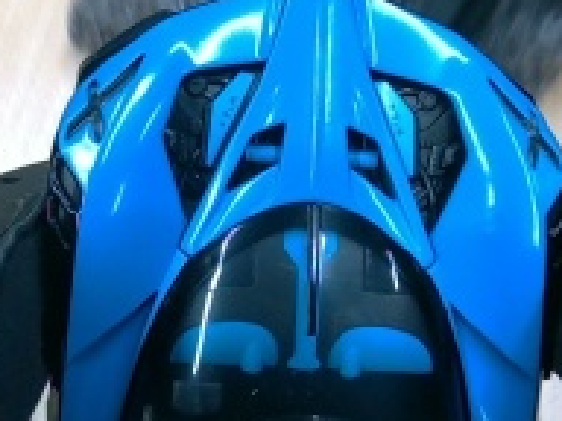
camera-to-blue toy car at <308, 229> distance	7 cm
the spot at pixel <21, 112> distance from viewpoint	21 cm
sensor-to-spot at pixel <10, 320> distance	7 cm
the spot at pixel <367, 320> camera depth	7 cm
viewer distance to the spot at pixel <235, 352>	7 cm
